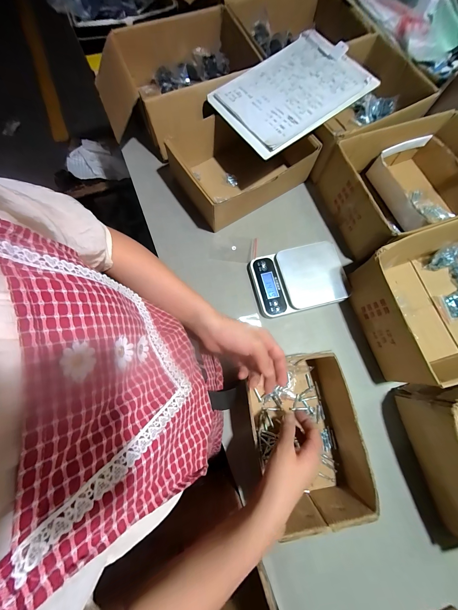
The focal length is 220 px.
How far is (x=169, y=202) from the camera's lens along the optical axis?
0.568m

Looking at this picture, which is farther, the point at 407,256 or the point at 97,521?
the point at 407,256

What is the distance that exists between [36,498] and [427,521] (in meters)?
0.630

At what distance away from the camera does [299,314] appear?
505 mm

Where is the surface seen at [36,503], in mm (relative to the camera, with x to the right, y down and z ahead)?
(-116, 120, 135)

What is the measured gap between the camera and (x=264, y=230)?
547mm

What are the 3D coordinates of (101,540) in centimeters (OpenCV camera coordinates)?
(-8.9, 16.5, 15.6)

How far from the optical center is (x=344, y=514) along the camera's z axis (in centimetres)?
34.8

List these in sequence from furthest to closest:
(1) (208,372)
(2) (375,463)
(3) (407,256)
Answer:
1. (3) (407,256)
2. (2) (375,463)
3. (1) (208,372)

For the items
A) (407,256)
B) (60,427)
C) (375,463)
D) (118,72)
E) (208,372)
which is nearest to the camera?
(60,427)

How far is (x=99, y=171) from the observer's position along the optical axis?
3.066 ft

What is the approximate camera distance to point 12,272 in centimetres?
15.8

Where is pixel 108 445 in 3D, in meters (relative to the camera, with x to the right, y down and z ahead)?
(-0.095, 0.111, 0.176)

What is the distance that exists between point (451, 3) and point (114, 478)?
119.5 cm

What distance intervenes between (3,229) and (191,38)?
0.787 m

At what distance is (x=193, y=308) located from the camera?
33.1cm

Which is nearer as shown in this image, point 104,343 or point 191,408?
point 104,343

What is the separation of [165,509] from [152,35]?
97.4 cm

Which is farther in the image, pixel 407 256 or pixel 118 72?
pixel 118 72

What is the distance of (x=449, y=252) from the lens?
1.623ft

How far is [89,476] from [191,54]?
0.953 m

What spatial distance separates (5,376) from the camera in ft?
0.452

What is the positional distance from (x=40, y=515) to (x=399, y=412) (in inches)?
21.91
